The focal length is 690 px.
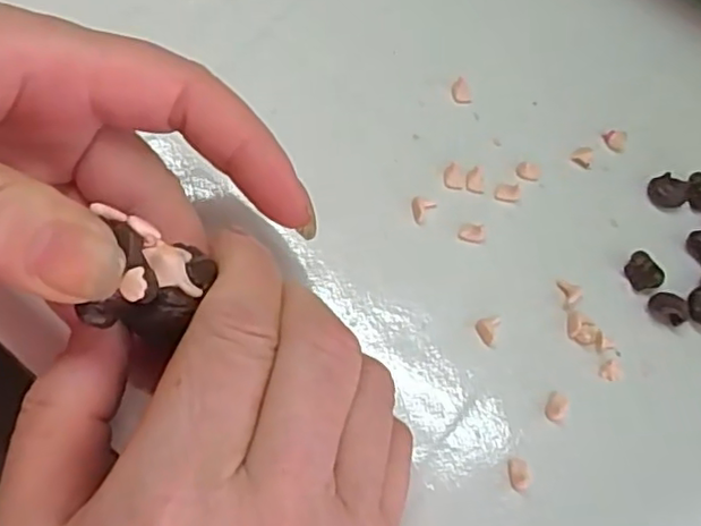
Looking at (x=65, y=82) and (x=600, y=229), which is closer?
(x=65, y=82)

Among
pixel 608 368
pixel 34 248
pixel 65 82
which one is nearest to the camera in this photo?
pixel 34 248

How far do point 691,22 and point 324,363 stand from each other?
0.193 metres

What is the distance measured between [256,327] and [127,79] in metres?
0.067

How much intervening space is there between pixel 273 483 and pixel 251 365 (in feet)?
0.081

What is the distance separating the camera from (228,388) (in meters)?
0.144

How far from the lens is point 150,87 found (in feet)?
0.552

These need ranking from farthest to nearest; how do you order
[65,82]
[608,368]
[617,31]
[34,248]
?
1. [617,31]
2. [608,368]
3. [65,82]
4. [34,248]

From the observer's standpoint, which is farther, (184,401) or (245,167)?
(245,167)

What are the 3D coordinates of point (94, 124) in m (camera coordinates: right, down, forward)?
(-0.064, -0.035, 0.174)

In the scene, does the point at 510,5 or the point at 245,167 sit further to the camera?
the point at 510,5

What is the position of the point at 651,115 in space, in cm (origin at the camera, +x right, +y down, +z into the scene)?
(10.2, -5.0, 23.6)

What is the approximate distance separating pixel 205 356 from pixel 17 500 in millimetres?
52

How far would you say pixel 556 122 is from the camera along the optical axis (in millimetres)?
232

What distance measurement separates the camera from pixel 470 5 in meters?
0.247

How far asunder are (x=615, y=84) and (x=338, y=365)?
153 millimetres

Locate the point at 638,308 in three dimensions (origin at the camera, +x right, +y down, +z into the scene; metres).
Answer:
(0.087, 0.014, 0.210)

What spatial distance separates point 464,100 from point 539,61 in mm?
32

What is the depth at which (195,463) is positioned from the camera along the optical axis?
13.7 centimetres

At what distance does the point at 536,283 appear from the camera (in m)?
0.212

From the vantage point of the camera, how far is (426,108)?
0.232 m

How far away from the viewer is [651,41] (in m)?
0.246

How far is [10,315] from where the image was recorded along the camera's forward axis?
19.8 cm
